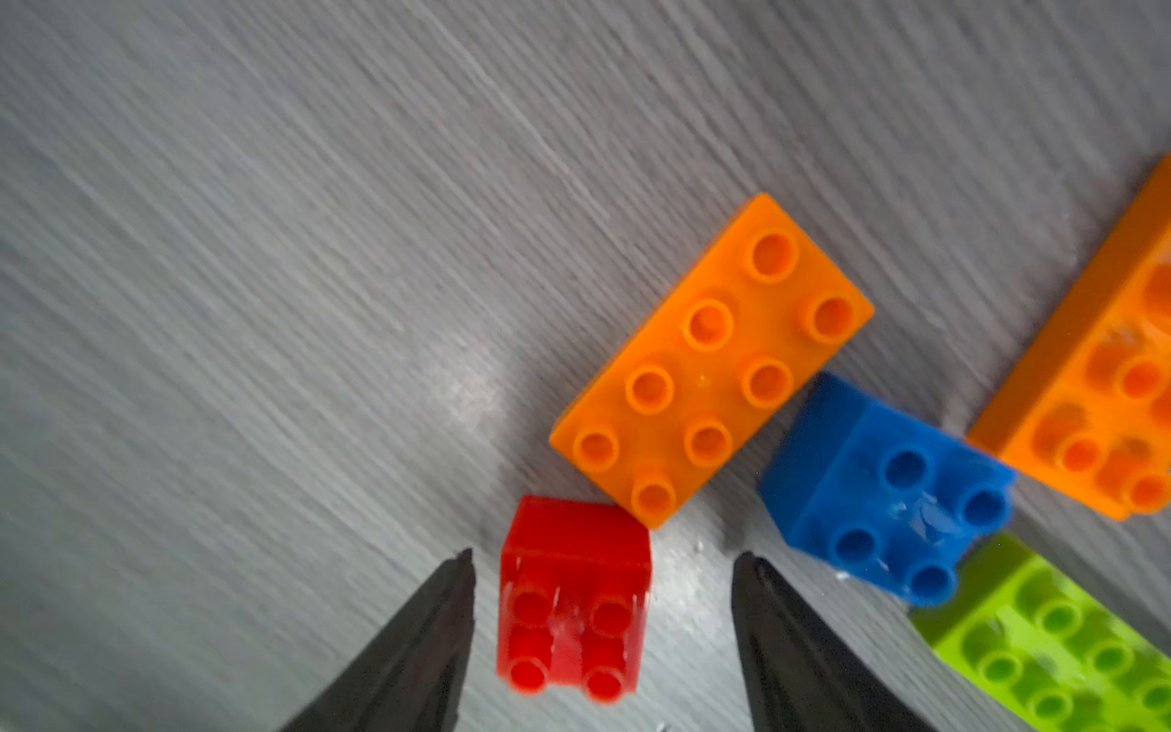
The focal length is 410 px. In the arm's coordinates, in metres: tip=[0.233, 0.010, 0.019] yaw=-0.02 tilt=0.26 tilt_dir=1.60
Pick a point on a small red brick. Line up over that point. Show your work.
Small red brick: at (572, 602)
Where the gripper would land: (595, 584)
Gap right in the image ≈ -0.005 m
Gap up in the image ≈ 0.005 m (as if seen from straight overhead; perspective puts the point's pixel below the landing spot)
Image right, in the arm's axes = (cos(yaw), sin(yaw)) = (cos(-0.02), sin(-0.02)) = (1.000, -0.020)
Image up, in the arm's axes = (-sin(yaw), cos(yaw)) = (0.020, 1.000)
Move = gap right · image right + gap up · image up = -0.005 · (1.000, -0.020) + 0.005 · (0.020, 1.000) = (-0.005, 0.005) m
Goal = tip + move = (0.233, 0.010) + (-0.005, 0.005) = (0.228, 0.015) m
Length of the move = √((-0.005)² + 0.005²) = 0.007 m
Lined up before the move (within 0.02 m)? 0.007 < 0.02, so yes
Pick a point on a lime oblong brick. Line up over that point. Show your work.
Lime oblong brick: at (1044, 647)
Where the gripper would land: (595, 584)
Gap right in the image ≈ 0.100 m
Gap up in the image ≈ -0.011 m
Image right, in the arm's axes = (cos(yaw), sin(yaw)) = (cos(-0.02), sin(-0.02)) = (1.000, -0.020)
Image up, in the arm's axes = (-sin(yaw), cos(yaw)) = (0.020, 1.000)
Move = gap right · image right + gap up · image up = 0.100 · (1.000, -0.020) + (-0.011) · (0.020, 1.000) = (0.100, -0.013) m
Goal = tip + move = (0.233, 0.010) + (0.100, -0.013) = (0.333, -0.003) m
Length of the move = √(0.100² + (-0.013)²) = 0.101 m
Lined up before the move (within 0.02 m)? 0.101 ≥ 0.02, so no
